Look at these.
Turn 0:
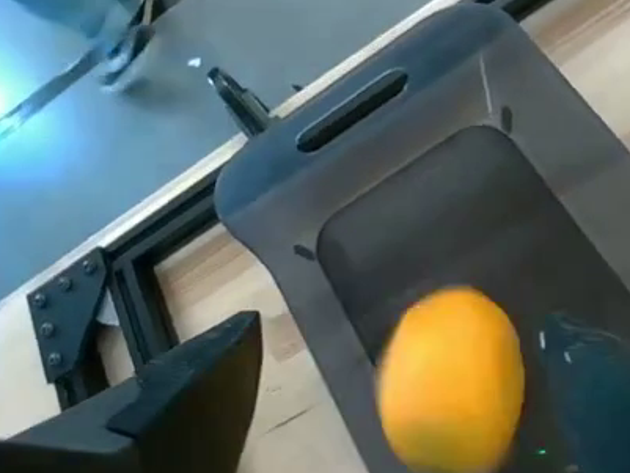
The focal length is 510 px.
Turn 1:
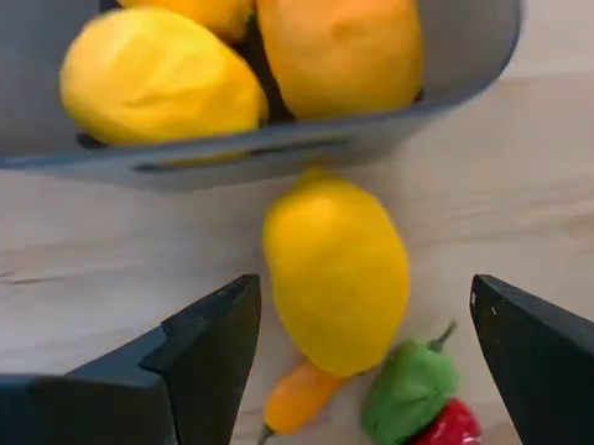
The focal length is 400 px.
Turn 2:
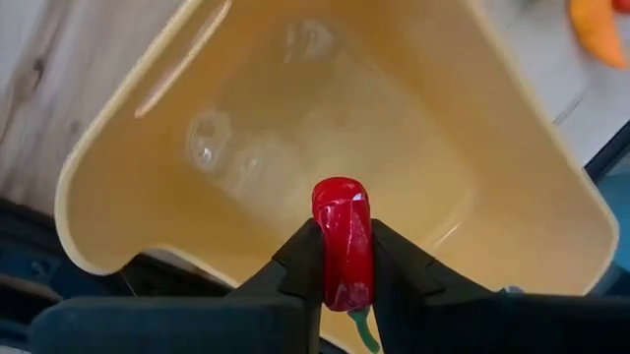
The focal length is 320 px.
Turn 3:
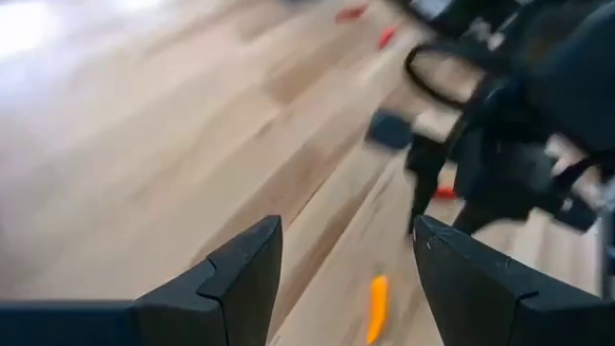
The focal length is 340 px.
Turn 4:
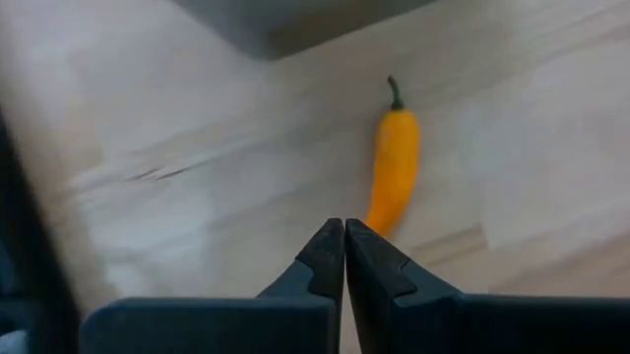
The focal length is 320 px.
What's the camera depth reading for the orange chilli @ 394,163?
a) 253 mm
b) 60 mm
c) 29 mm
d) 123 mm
d
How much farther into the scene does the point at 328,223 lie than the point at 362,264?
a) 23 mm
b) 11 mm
a
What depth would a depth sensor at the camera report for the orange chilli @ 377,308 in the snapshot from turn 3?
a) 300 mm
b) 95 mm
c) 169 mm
a
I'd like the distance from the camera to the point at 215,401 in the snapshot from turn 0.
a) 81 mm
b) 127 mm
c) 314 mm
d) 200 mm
a
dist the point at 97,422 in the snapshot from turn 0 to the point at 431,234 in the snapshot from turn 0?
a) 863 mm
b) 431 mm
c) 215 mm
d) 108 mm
c
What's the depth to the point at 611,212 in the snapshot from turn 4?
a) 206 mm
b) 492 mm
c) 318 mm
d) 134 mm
d
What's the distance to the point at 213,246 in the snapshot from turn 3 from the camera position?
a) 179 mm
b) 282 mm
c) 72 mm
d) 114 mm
b
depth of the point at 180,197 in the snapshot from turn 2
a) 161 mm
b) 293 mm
a
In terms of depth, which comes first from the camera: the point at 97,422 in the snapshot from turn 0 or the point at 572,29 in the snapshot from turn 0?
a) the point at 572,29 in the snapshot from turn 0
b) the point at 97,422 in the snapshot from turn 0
b
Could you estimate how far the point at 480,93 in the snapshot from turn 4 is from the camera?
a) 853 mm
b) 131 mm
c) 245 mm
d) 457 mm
b
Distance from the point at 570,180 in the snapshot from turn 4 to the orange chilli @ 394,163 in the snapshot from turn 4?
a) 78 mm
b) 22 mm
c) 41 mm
a
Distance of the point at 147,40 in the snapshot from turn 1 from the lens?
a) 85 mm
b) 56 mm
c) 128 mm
c
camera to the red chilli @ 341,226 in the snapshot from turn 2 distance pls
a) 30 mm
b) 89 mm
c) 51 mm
b
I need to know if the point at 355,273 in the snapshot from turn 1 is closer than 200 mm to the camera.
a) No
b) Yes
b
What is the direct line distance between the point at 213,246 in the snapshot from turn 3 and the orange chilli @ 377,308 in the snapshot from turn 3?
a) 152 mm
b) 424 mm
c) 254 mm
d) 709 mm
a
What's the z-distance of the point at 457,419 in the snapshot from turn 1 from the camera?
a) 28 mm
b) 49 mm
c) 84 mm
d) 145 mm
d
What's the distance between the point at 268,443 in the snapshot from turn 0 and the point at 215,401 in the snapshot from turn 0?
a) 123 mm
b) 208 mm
b
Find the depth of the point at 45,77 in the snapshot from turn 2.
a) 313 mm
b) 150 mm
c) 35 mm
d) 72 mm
b
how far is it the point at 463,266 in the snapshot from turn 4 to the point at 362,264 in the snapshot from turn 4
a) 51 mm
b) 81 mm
b
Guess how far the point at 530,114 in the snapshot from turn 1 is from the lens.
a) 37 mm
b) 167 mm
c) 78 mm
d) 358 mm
b
